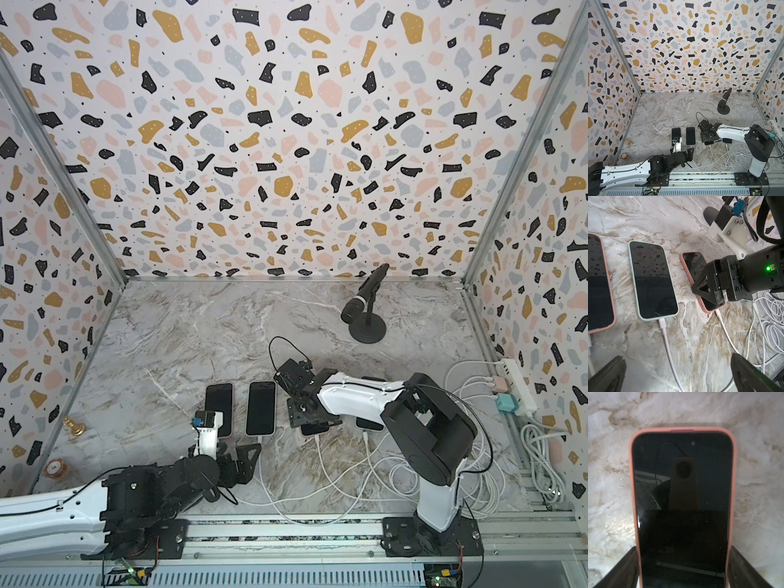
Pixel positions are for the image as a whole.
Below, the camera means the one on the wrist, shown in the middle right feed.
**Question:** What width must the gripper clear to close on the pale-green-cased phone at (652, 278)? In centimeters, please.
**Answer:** 7.0 centimetres

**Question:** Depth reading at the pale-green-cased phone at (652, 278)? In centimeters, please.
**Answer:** 20.0 centimetres

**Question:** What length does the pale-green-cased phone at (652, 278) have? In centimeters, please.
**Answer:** 14.6 centimetres

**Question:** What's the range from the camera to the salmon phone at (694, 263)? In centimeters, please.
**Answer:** 26.7 centimetres

